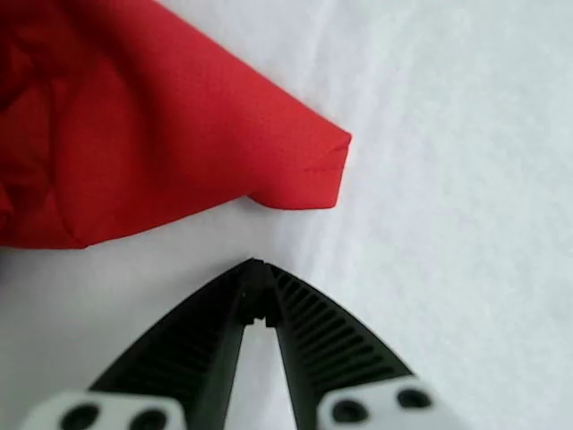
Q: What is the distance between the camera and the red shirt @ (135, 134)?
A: 117 millimeters.
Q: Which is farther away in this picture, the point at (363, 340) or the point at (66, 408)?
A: The point at (363, 340).
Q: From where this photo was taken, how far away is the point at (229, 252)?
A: 134 millimeters.
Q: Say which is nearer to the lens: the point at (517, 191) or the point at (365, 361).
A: The point at (365, 361).
